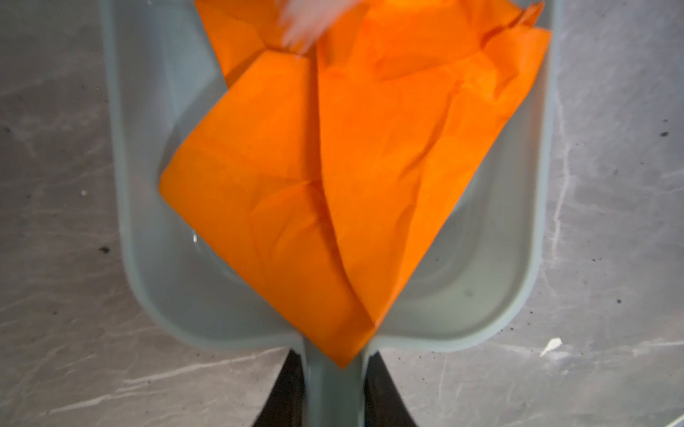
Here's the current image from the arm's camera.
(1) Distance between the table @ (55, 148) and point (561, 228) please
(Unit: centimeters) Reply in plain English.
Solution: From the table @ (55, 148) to point (561, 228) it is 20.6 cm.
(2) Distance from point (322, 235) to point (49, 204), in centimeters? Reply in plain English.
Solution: Taking depth into account, point (49, 204) and point (322, 235) are 10.1 cm apart.
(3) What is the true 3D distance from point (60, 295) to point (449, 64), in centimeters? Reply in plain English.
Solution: The 3D distance between point (60, 295) and point (449, 64) comes to 16.0 cm.
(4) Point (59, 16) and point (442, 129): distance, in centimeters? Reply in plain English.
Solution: Point (59, 16) and point (442, 129) sit about 12.1 cm from each other.
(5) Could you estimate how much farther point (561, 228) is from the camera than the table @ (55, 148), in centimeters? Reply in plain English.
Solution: How much farther point (561, 228) is than the table @ (55, 148) from the camera: 3.0 cm.
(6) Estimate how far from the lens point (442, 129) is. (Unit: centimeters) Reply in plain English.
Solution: The distance from the camera to point (442, 129) is 7.0 cm.
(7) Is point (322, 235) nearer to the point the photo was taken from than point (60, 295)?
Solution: Yes
